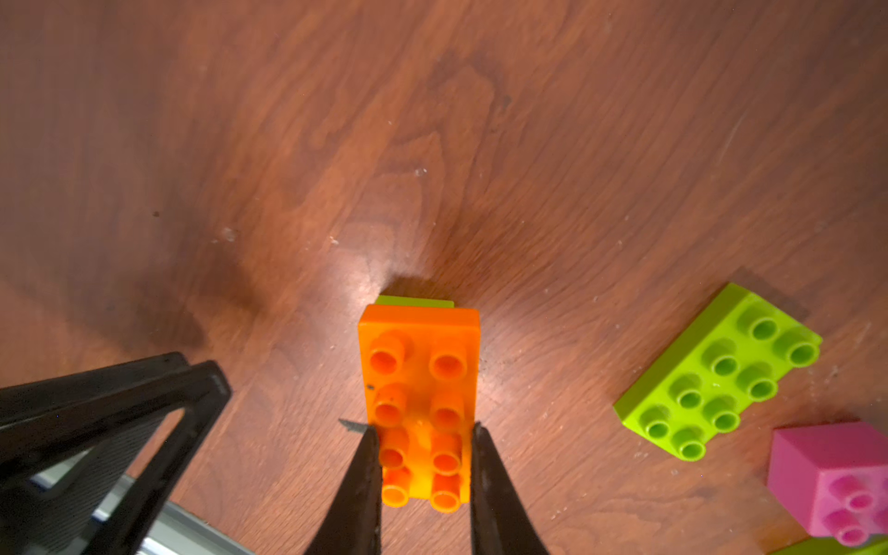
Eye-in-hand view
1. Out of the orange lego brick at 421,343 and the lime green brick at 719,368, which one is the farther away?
the lime green brick
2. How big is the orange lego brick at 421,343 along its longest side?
around 2.3 inches
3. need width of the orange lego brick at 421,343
around 1.2 inches
